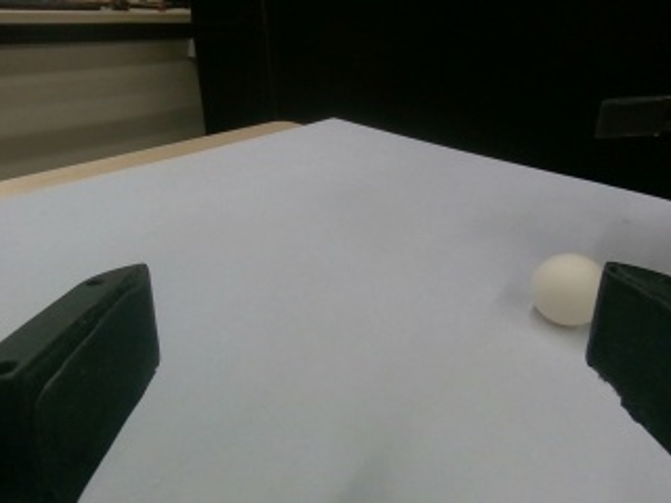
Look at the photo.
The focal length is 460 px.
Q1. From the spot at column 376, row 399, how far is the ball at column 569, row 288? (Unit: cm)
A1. 12.0 cm

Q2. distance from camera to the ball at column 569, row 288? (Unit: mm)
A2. 241 mm

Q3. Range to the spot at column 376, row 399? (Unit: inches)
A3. 8.1 in

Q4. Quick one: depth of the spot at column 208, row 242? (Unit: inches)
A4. 12.6 in

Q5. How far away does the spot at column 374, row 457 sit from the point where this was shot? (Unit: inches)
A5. 7.1 in

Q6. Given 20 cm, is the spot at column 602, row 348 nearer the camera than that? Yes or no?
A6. Yes

